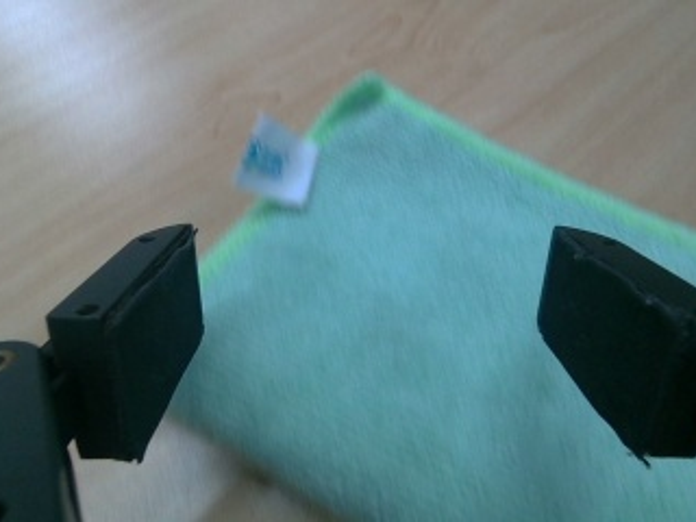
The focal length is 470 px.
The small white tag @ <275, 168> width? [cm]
Roughly 2.7 centimetres.

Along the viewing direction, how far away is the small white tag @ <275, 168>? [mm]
Roughly 166 millimetres.

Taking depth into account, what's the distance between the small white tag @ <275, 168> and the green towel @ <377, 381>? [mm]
Roughly 82 millimetres.

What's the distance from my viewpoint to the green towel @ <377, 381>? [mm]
Roughly 131 millimetres.

